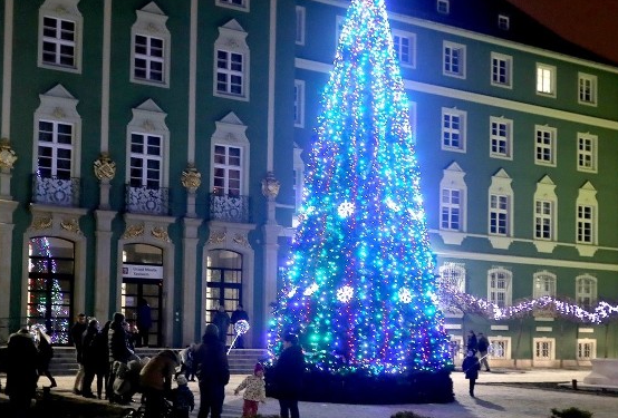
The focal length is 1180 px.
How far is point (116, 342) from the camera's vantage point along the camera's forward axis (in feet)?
86.7

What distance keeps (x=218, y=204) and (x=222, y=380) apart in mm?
24209

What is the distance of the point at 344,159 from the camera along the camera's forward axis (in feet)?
94.1

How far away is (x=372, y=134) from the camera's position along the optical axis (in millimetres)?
28852

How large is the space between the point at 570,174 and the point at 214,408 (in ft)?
137

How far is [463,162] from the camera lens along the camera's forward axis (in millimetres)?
52880

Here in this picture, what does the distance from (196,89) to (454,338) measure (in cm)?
1669

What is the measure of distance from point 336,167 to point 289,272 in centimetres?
280

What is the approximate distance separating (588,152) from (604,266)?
18.9ft

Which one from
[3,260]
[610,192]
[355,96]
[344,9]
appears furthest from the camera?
[610,192]

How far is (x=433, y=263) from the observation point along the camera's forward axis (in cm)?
2871

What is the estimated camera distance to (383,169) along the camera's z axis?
94.0 feet

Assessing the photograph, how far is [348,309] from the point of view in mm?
27442

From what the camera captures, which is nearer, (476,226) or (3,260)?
(3,260)

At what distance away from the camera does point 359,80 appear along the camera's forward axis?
29275 millimetres

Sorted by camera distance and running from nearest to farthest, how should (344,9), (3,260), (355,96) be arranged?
(355,96), (3,260), (344,9)

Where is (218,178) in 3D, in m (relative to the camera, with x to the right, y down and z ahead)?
(-3.27, -1.09, 42.54)

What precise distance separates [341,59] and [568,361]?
30.2 m

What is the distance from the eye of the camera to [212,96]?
42.6m

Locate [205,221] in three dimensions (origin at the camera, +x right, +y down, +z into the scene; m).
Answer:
(-3.63, 0.43, 41.64)

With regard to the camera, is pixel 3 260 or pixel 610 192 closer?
pixel 3 260

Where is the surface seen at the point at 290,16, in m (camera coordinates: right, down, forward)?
(-0.70, -7.34, 44.65)

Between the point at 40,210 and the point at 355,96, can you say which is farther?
the point at 40,210
